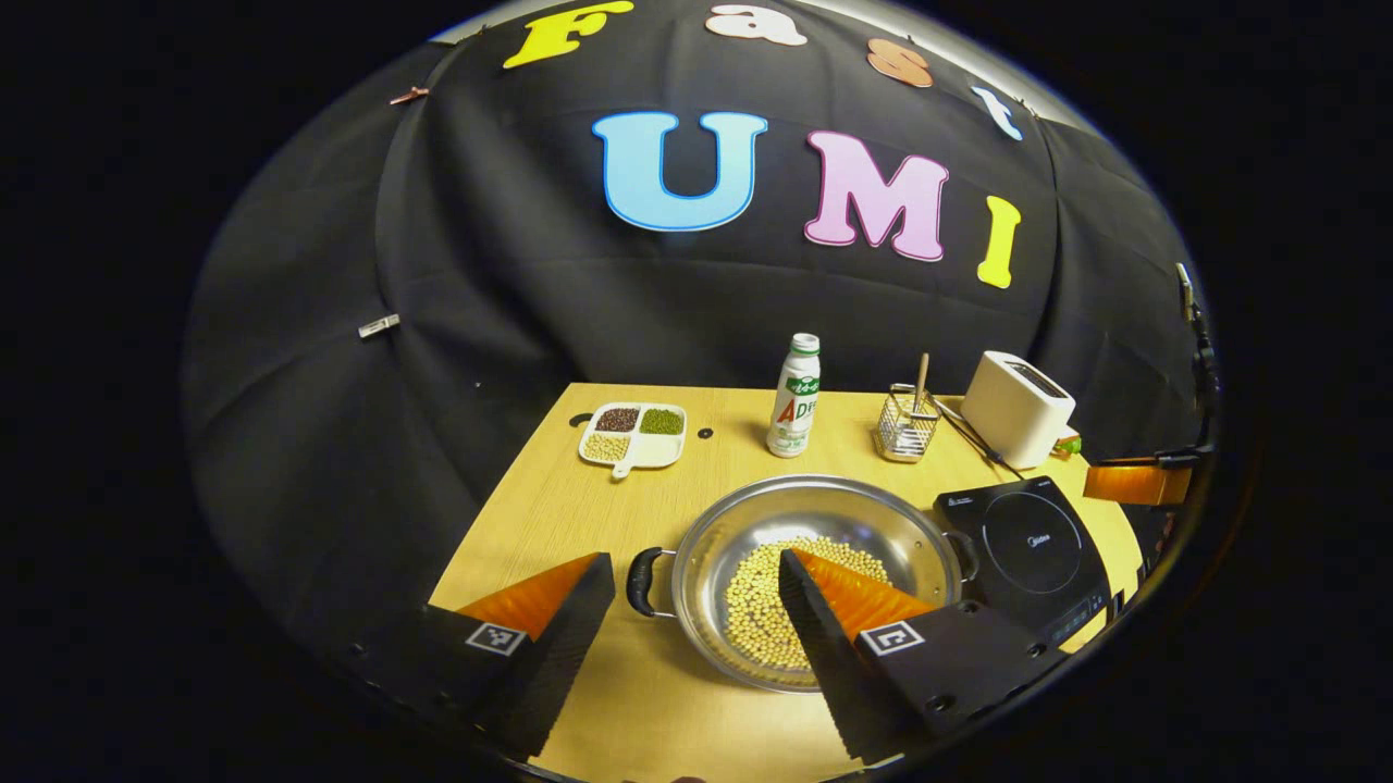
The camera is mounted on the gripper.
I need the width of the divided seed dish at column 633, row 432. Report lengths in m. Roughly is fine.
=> around 0.16 m
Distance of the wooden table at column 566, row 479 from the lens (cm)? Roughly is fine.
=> around 45 cm
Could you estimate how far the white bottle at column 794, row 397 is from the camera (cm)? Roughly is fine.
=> around 46 cm
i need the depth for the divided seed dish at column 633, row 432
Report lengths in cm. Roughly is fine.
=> around 53 cm
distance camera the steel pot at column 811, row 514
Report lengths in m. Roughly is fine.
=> around 0.36 m
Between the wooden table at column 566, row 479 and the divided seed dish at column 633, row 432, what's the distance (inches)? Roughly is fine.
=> around 5 in
